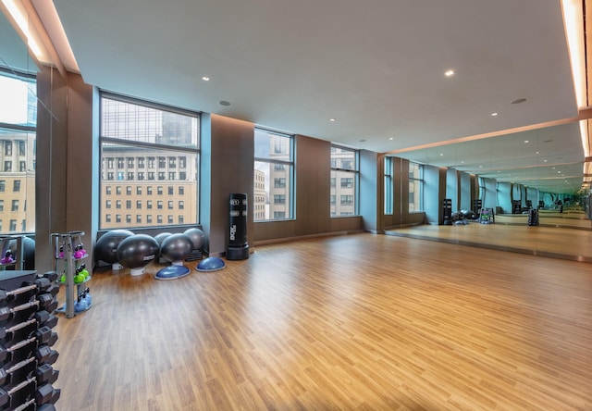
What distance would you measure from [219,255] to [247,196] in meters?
1.64

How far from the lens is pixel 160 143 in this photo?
5.63m

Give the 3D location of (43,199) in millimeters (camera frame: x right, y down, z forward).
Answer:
(-3823, -91, 3562)

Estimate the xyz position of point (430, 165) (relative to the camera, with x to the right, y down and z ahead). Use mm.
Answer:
(5815, -1738, 10148)

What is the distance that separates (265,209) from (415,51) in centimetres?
557

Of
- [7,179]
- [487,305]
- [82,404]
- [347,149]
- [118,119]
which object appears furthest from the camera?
[347,149]

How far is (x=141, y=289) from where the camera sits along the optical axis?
3770 millimetres

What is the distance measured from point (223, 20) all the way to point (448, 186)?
9.54 m

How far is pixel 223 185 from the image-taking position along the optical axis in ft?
19.5

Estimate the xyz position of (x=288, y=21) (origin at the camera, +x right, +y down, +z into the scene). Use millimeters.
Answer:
(-91, -2134, 2730)

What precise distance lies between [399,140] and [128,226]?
8.06m

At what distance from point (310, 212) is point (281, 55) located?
18.8 feet

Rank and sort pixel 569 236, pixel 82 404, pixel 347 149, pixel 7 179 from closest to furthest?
pixel 82 404, pixel 7 179, pixel 569 236, pixel 347 149

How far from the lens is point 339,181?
9664mm

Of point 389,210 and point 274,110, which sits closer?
point 274,110

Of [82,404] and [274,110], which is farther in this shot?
[274,110]

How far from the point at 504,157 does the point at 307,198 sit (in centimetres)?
633

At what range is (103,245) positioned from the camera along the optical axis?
4.51m

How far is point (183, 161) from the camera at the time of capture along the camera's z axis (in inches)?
236

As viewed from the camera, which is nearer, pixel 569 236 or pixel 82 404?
pixel 82 404

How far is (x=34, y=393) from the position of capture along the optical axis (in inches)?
50.7

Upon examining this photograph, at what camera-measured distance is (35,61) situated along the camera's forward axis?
303cm

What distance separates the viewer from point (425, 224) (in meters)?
11.0
